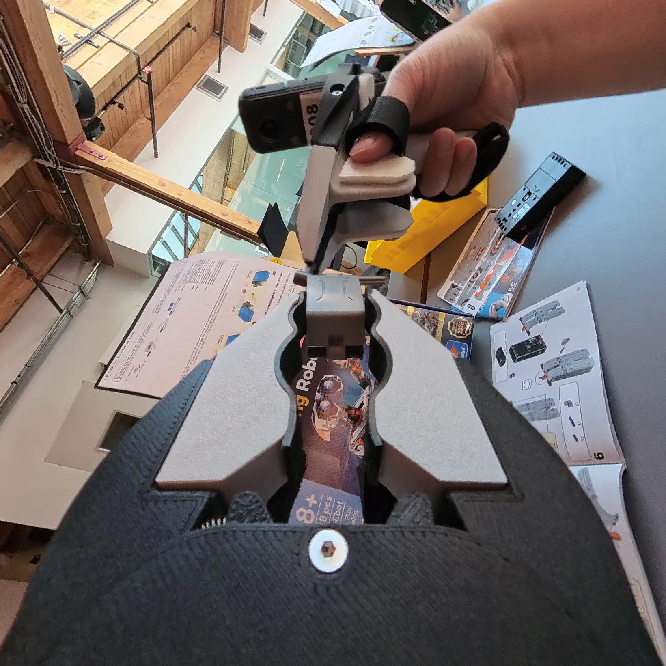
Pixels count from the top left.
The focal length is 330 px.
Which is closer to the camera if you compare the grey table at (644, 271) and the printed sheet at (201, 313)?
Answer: grey table
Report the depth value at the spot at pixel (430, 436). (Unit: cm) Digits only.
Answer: 7.2
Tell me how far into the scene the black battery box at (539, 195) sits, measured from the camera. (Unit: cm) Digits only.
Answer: 40.9
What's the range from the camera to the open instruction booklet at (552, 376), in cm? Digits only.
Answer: 33.2
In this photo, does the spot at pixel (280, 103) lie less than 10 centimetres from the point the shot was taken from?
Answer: No.
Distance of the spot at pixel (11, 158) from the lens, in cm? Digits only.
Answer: 267.2
